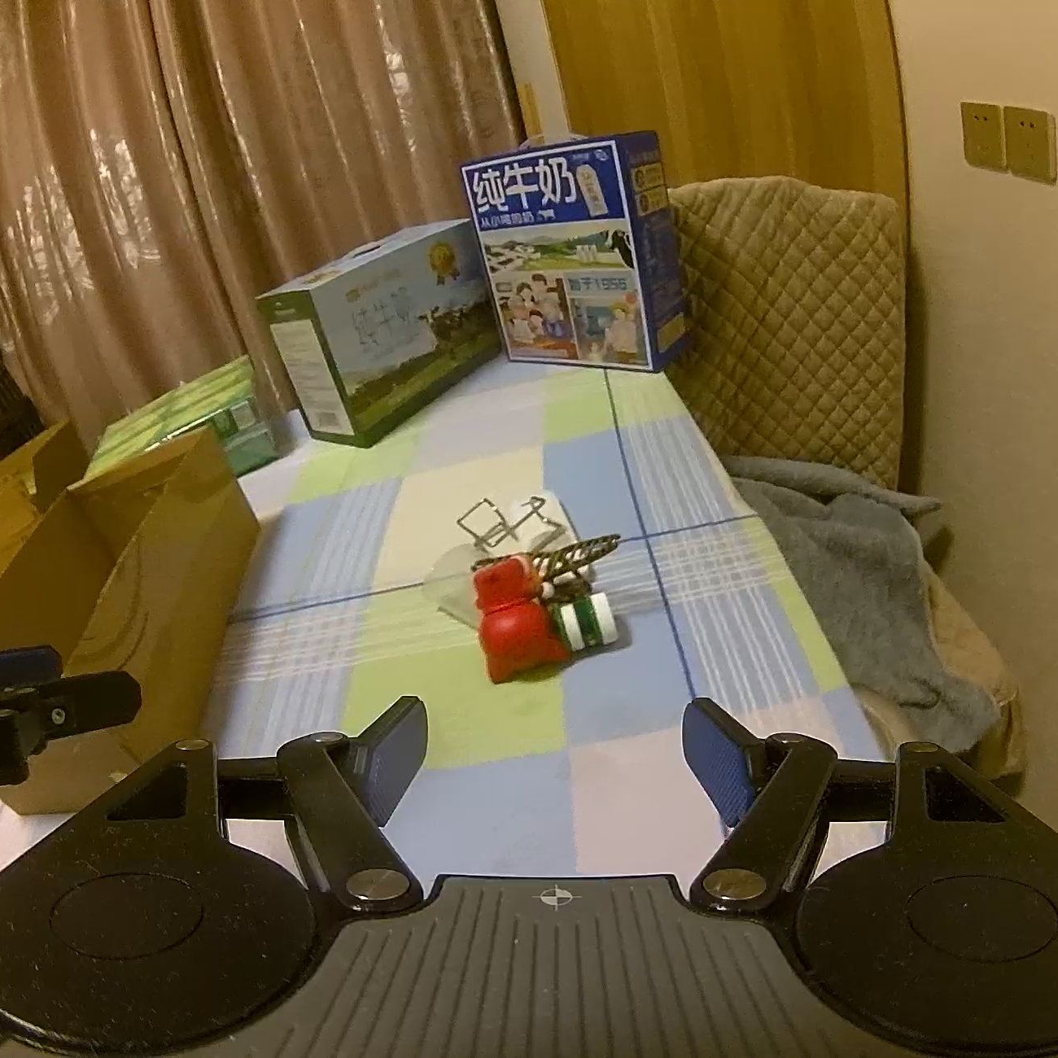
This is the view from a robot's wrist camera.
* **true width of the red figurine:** 4.3 centimetres
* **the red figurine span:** 6.8 centimetres
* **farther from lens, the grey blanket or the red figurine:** the grey blanket
